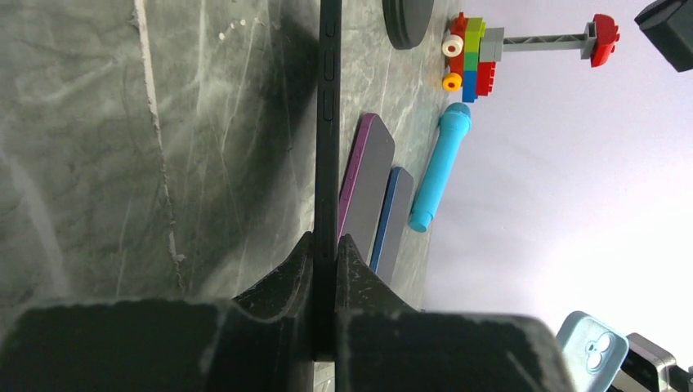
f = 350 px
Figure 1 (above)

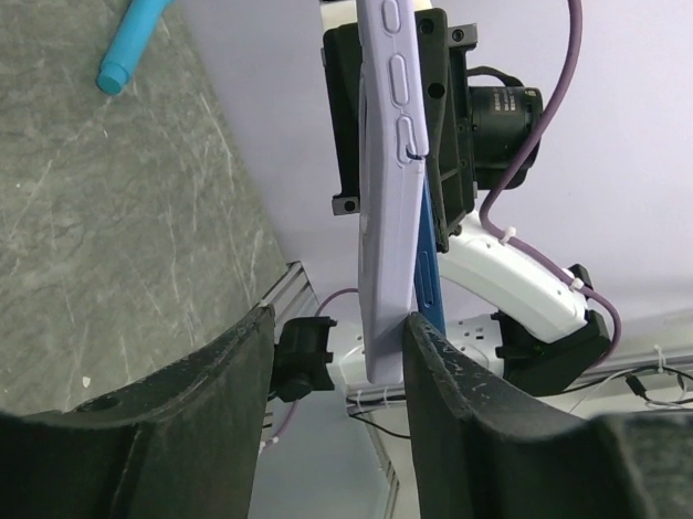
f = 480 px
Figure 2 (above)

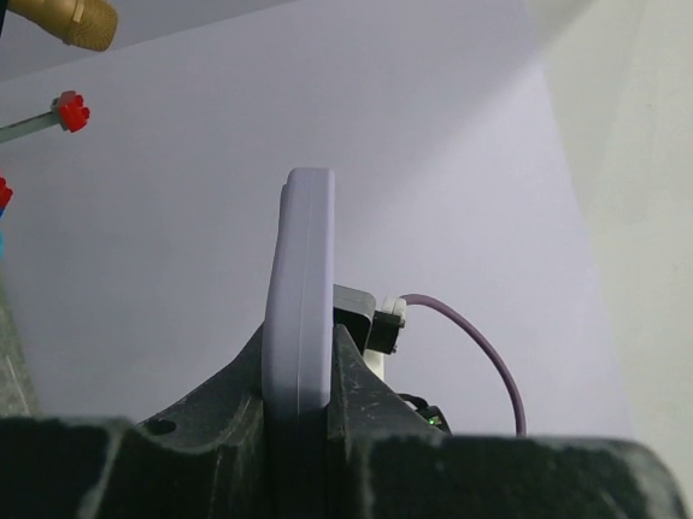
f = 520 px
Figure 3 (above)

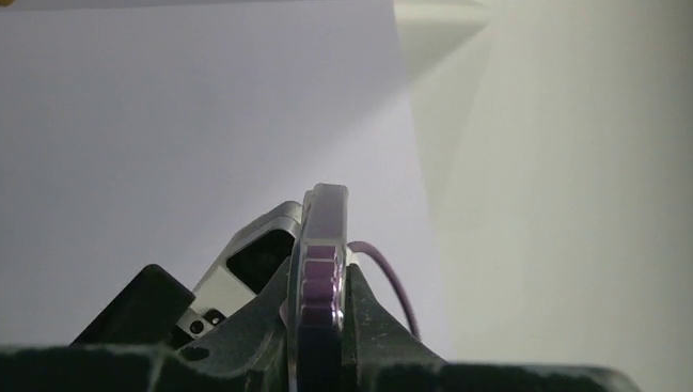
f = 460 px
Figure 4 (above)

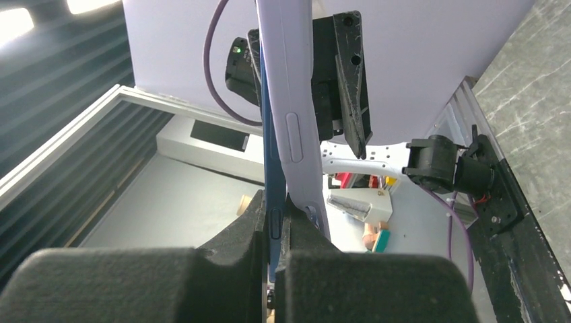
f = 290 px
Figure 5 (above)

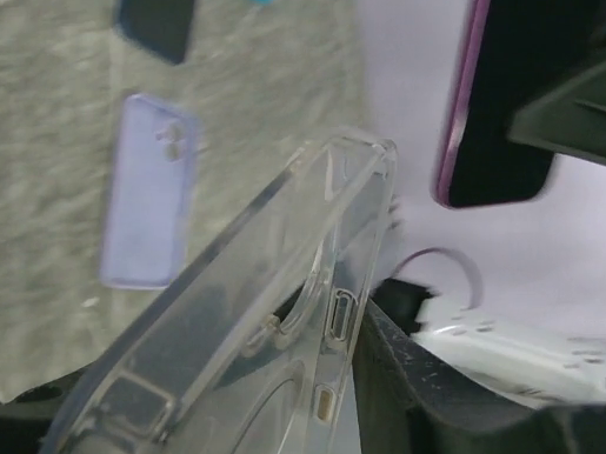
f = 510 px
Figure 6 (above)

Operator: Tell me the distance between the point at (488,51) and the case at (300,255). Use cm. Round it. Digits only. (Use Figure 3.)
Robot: 84
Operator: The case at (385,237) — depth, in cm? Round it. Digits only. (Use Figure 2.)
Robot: 13
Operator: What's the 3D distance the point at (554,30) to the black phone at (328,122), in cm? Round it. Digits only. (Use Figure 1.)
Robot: 62
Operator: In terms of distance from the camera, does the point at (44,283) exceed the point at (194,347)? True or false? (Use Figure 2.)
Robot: False.
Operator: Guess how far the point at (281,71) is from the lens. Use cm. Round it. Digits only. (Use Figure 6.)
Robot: 57
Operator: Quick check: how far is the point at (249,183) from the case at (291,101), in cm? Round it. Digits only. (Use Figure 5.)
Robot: 356
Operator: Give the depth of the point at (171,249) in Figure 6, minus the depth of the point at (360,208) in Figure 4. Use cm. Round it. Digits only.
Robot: -41
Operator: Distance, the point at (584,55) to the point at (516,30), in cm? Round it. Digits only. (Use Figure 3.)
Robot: 15
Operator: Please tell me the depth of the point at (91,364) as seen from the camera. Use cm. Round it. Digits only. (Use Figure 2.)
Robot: 44
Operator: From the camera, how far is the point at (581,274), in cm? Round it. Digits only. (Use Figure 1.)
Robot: 66
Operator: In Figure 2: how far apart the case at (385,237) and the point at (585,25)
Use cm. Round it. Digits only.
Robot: 68
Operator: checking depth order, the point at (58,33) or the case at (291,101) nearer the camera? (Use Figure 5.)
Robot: case at (291,101)
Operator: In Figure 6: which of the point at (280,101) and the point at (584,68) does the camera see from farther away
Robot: point at (280,101)
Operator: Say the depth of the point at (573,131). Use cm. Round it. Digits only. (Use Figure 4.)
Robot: 113
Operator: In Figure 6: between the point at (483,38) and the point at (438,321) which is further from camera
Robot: point at (438,321)
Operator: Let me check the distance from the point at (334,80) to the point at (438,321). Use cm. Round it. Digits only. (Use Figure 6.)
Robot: 34
